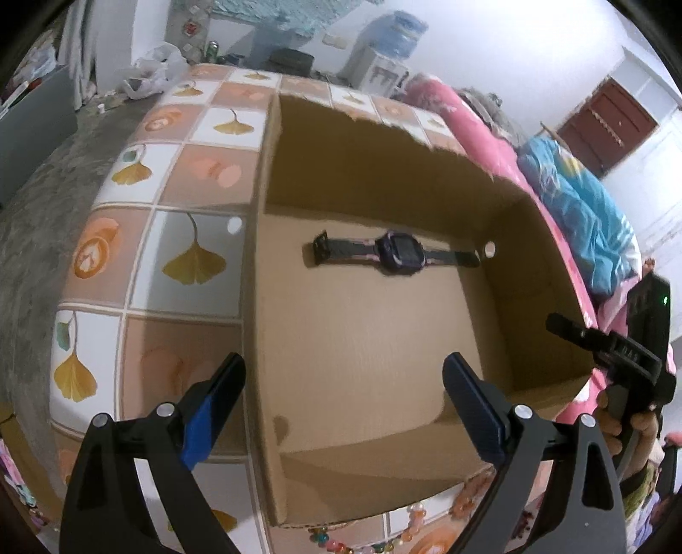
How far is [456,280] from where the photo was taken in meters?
0.283

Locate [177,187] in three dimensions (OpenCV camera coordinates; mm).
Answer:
(-156, -94, 200)

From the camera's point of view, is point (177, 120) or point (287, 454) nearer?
point (287, 454)

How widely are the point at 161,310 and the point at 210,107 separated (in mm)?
288

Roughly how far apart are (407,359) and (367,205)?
14.9 cm

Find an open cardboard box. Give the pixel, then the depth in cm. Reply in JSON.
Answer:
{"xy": [537, 256], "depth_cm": 23.6}

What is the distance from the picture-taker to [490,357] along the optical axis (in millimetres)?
256

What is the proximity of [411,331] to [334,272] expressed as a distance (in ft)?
0.287

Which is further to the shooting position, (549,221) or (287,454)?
(549,221)

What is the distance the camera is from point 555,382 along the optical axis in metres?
0.198

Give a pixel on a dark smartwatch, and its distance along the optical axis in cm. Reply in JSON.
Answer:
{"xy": [397, 256], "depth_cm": 24.0}

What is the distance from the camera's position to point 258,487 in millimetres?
133

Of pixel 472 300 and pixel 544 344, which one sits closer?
pixel 544 344

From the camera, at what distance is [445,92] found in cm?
59.0

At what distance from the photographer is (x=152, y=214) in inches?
7.09

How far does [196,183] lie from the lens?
210 millimetres

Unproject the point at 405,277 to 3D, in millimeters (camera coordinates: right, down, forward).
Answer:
(62, -10, 253)

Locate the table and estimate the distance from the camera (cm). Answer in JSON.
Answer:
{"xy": [192, 264], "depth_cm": 18.1}

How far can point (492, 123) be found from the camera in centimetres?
58.2

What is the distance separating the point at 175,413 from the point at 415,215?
0.270m
